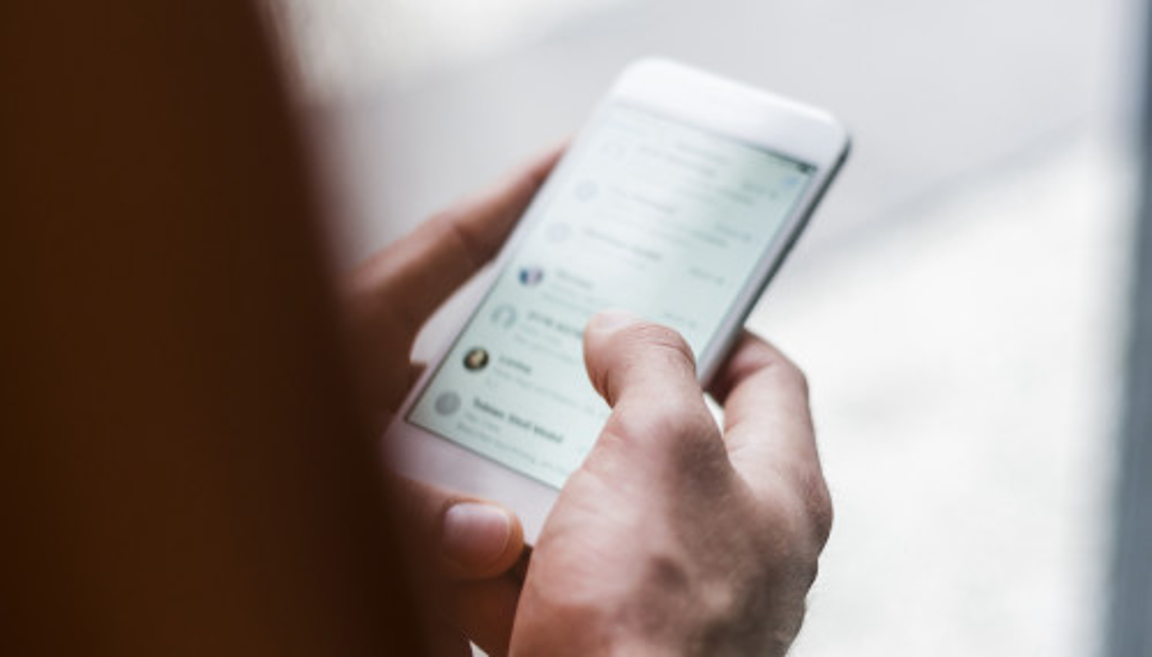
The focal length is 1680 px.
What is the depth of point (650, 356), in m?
0.390
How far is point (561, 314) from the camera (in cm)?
46.4
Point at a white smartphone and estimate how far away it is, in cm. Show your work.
Position in the image: (616, 245)
Edges: (427, 480), (777, 97)
Apparent span = sqrt((777 - 427)**2 + (480 - 97)**2) = 519 px
Actual span ~ 14.3 cm
Depth = focal length * actual span / apparent span = 1680 * 14.3 / 519 = 46.3 cm
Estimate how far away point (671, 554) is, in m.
0.371
